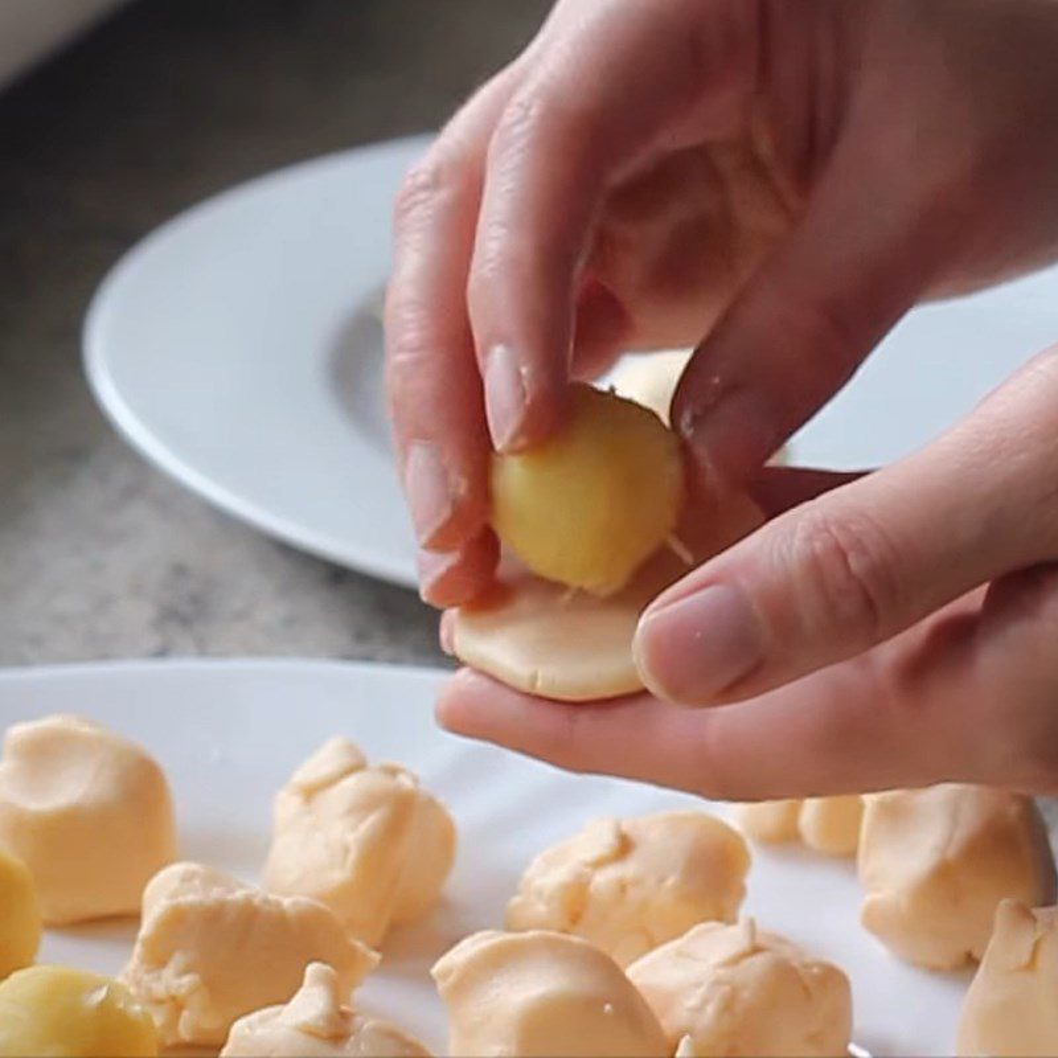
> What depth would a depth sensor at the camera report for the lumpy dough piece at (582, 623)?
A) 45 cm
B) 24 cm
A)
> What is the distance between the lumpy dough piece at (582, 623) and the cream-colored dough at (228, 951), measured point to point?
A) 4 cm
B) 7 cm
B)
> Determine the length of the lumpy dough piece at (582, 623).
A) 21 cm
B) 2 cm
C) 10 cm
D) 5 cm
D)
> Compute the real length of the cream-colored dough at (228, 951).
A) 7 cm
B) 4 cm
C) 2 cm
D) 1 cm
B)
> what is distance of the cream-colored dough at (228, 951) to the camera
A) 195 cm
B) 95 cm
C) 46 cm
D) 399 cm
C)
